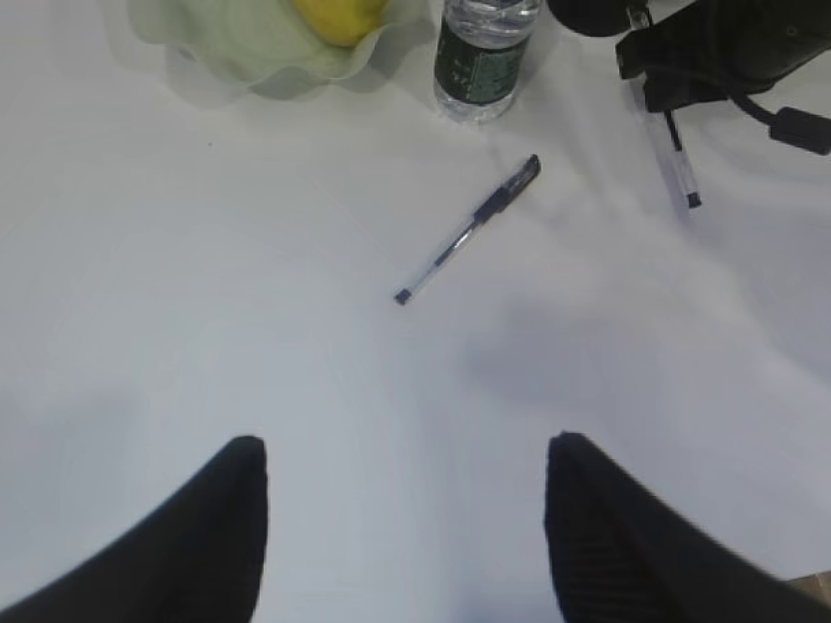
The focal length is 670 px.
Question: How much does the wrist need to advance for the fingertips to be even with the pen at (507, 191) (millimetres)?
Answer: 369 millimetres

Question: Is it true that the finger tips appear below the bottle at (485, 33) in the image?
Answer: Yes

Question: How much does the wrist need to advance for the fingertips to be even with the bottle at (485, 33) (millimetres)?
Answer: 347 millimetres

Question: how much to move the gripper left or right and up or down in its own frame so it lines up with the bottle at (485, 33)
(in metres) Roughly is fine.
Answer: Right 0.05 metres / up 0.08 metres

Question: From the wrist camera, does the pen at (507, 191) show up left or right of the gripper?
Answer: Right

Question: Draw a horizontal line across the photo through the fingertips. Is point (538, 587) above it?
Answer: No

